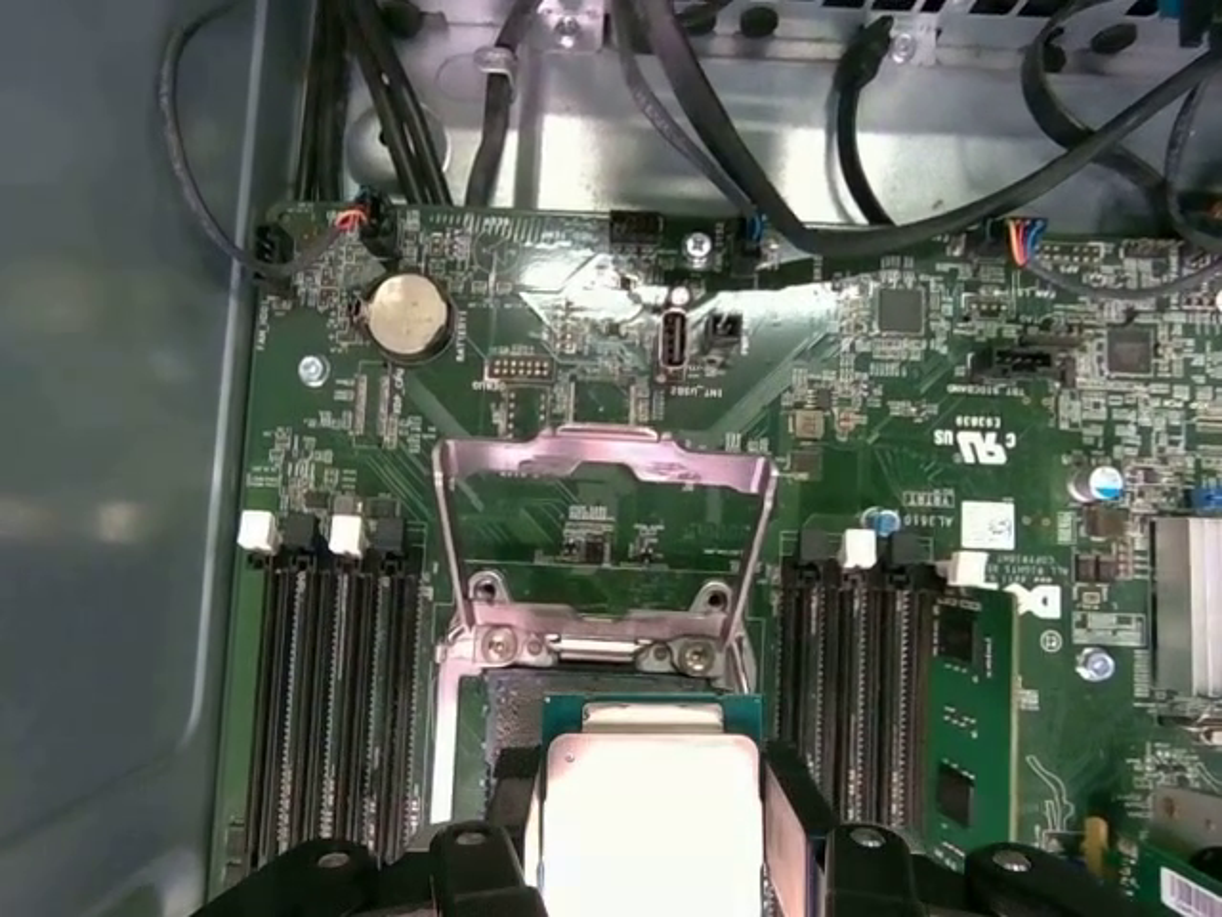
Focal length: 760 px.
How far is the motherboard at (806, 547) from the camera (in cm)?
17.5
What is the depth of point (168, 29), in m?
0.154
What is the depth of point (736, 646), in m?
0.180
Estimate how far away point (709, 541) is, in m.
0.185
